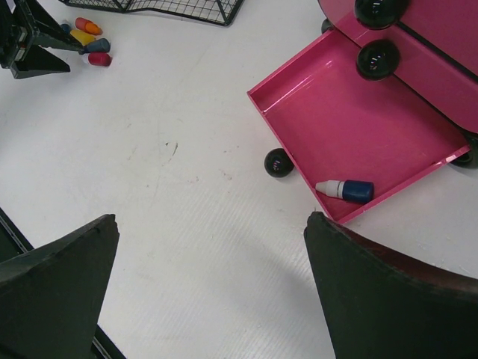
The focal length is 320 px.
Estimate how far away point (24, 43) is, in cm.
42.9
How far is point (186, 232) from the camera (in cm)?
38.0
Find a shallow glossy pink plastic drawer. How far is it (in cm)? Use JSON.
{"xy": [359, 131], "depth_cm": 32.2}
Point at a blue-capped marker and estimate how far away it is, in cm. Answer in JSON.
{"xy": [355, 191], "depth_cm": 28.8}
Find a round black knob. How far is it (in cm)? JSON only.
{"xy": [379, 56], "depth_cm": 23.8}
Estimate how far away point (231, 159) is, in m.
0.382
